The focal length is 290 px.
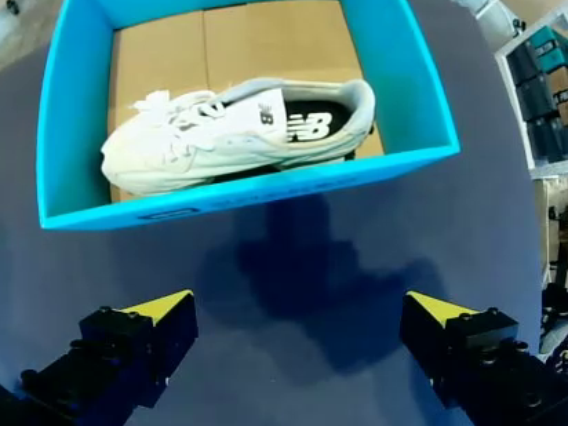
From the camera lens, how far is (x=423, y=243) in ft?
1.18

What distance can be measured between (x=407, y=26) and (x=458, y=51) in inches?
10.11

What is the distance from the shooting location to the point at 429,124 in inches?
9.84

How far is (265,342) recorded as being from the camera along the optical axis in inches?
13.14

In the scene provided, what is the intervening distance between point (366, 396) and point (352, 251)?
218 millimetres

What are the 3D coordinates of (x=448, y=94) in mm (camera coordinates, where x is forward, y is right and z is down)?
(378, 260, -184)

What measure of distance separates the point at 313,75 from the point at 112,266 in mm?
360

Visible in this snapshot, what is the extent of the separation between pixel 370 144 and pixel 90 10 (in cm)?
41.6

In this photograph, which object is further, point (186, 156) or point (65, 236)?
point (65, 236)

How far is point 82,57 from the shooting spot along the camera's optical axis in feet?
0.80

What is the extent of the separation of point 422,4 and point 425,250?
1.436 feet

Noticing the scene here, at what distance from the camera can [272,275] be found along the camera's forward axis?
0.34 m

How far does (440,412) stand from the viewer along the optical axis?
35.3 centimetres

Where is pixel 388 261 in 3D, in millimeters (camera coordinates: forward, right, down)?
(353, 133, 64)

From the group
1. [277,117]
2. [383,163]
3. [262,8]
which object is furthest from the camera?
[262,8]

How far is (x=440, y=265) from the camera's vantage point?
361 millimetres

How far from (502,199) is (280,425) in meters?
0.49

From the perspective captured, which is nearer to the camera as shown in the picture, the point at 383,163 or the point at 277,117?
the point at 383,163

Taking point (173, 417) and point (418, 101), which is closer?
point (418, 101)

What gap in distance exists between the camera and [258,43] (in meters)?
0.34

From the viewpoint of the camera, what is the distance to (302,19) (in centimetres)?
35.1

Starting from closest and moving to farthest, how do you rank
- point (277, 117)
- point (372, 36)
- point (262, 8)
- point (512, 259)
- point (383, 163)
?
point (383, 163) < point (277, 117) < point (372, 36) < point (262, 8) < point (512, 259)

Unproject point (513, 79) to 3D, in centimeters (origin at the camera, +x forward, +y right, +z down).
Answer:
(115.0, 132.0, -74.9)
